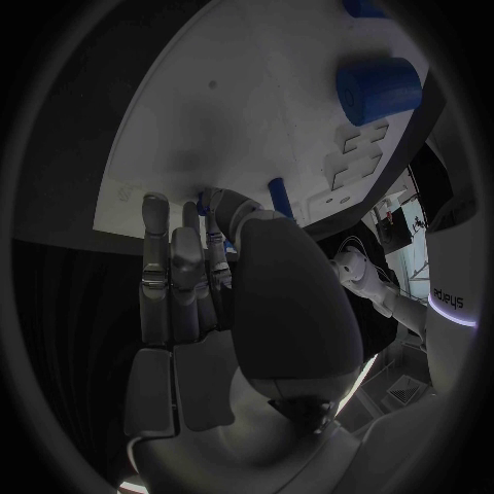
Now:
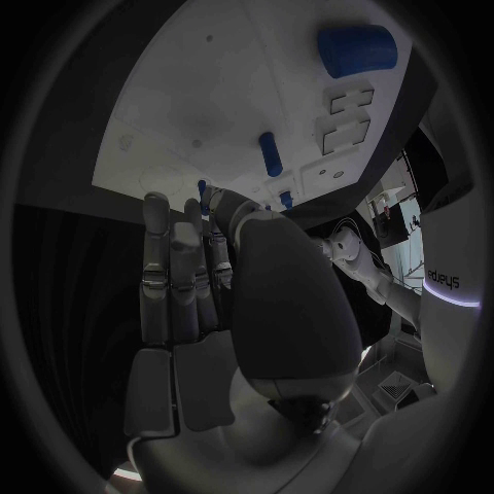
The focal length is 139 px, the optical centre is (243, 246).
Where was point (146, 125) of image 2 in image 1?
[145, 181]
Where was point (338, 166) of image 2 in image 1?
[345, 193]
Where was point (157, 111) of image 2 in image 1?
[156, 168]
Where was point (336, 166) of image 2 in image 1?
[343, 193]
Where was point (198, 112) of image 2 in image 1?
[202, 166]
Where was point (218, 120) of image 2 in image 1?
[225, 172]
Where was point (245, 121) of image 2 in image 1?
[254, 171]
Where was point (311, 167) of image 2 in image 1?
[318, 198]
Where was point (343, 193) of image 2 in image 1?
[348, 212]
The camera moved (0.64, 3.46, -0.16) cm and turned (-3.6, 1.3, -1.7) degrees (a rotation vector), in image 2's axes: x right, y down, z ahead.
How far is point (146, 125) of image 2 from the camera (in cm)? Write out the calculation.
In image 1: (145, 181)
Lens distortion: too large to triangulate
Estimated depth ≈ 8.1 cm
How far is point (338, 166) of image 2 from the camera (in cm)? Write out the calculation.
In image 1: (345, 193)
Lens distortion: too large to triangulate
Estimated depth ≈ 20.4 cm
